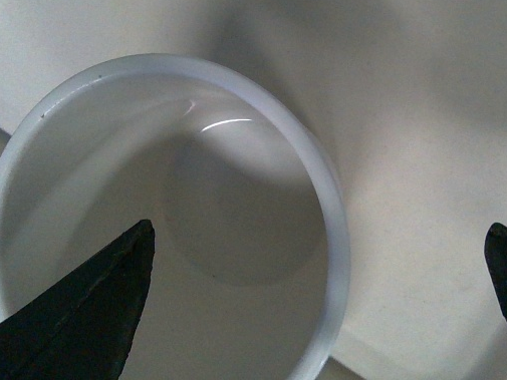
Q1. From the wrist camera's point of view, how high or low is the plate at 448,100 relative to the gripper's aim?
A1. 0.003 meters up

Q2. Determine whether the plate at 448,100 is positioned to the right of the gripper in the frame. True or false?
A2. true

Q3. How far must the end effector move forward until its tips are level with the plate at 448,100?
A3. 0.076 meters

